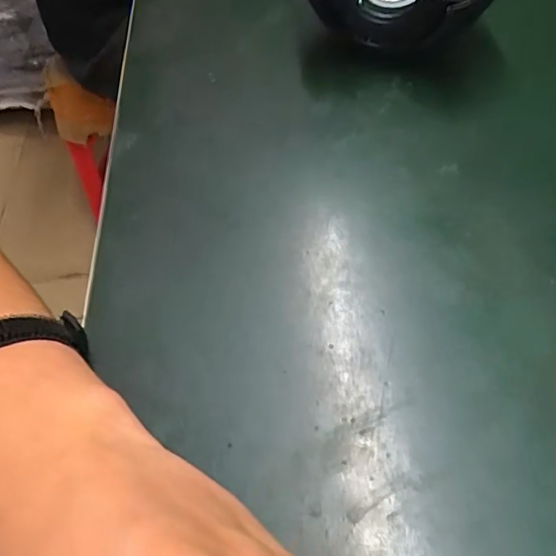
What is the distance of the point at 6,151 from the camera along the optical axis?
1582 mm

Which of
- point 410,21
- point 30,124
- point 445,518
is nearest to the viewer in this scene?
point 445,518

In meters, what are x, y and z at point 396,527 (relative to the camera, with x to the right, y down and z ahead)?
(0.045, 0.095, 0.208)

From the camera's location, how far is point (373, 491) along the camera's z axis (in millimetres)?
216

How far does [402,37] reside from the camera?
1.114 ft

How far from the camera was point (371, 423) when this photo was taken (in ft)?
0.755

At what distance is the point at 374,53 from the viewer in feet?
1.140

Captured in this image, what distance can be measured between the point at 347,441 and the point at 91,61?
76.9 cm

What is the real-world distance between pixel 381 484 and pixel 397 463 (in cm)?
1.1

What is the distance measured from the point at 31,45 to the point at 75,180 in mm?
452

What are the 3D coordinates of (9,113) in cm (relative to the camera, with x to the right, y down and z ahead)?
(-80.1, -49.1, 152.3)

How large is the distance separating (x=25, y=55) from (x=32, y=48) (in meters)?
0.036

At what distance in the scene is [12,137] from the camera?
1.565 meters

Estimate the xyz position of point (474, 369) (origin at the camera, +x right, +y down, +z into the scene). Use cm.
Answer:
(9.0, 4.2, 24.5)

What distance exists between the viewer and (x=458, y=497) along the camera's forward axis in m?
0.213

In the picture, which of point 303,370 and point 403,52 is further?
point 403,52

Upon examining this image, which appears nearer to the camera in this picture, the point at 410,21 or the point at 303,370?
the point at 303,370

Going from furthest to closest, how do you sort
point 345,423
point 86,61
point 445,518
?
point 86,61, point 345,423, point 445,518

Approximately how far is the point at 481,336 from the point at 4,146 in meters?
1.675

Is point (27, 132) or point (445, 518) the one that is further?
point (27, 132)

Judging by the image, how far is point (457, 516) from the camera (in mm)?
210

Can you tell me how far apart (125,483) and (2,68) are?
1499mm

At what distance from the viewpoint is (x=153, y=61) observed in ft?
1.313
